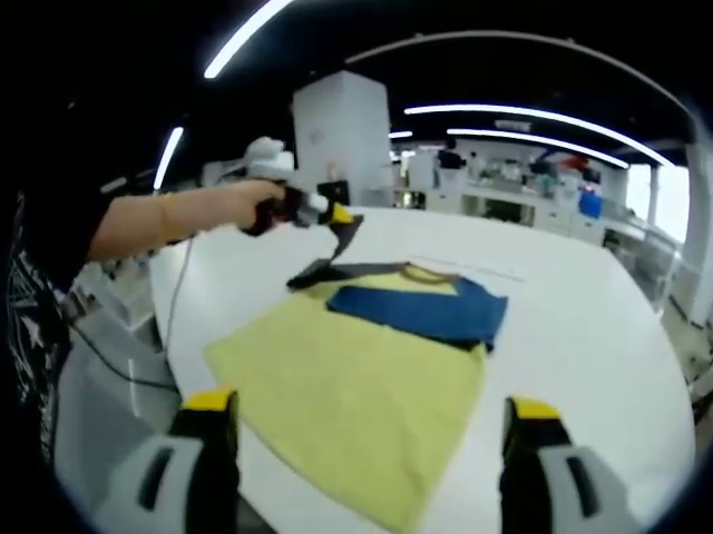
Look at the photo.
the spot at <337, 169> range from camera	271 centimeters
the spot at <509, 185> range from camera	287 centimeters
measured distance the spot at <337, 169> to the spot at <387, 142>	103 centimeters
